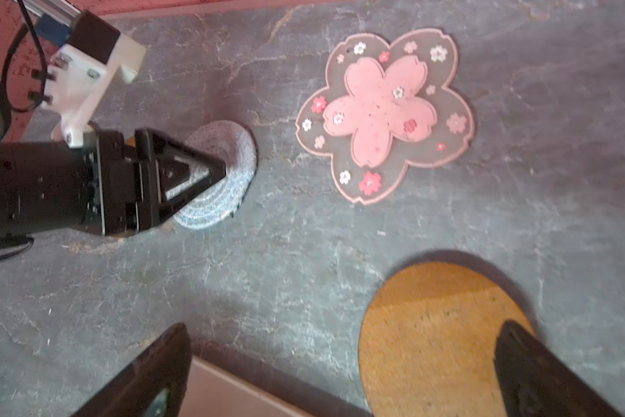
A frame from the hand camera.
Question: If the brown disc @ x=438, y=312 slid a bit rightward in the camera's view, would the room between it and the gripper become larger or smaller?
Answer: larger

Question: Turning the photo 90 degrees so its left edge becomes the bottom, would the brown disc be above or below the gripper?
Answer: above

